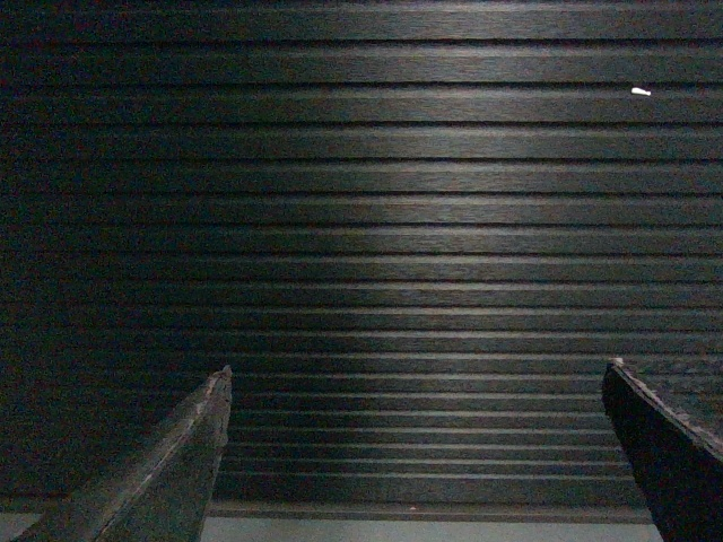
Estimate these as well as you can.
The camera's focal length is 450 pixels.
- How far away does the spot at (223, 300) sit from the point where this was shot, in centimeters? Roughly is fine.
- 35cm.
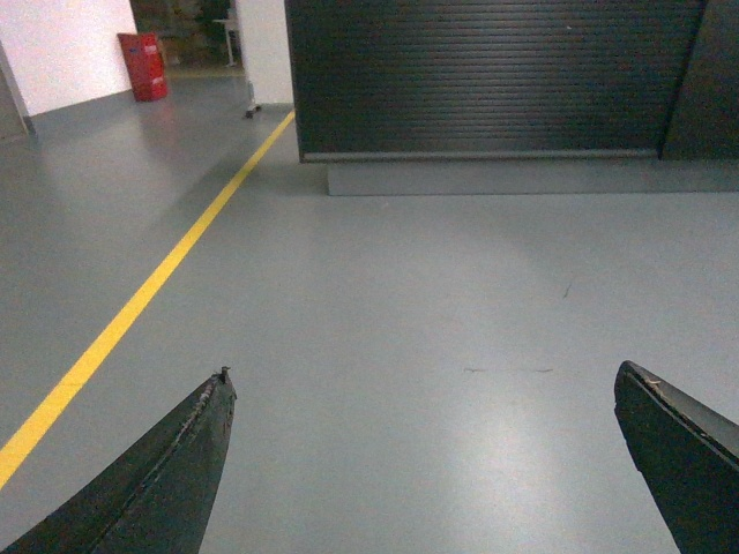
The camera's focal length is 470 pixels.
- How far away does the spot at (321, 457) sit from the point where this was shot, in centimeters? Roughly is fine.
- 78cm.
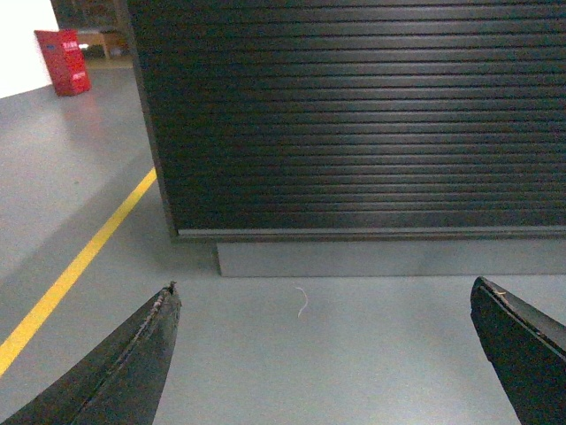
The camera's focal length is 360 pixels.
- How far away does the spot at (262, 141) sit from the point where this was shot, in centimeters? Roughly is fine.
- 73cm.
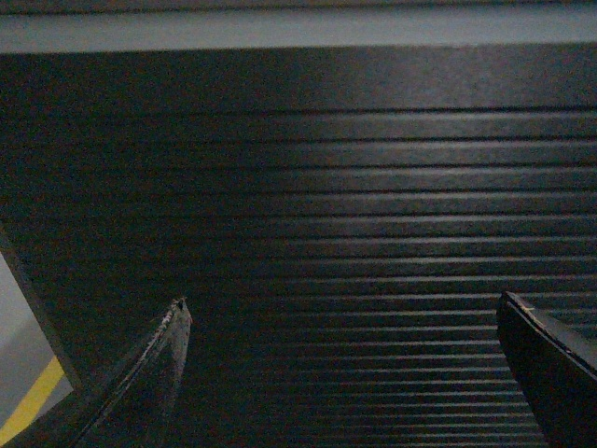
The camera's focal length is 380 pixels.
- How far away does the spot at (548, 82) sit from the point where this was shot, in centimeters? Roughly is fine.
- 26cm.
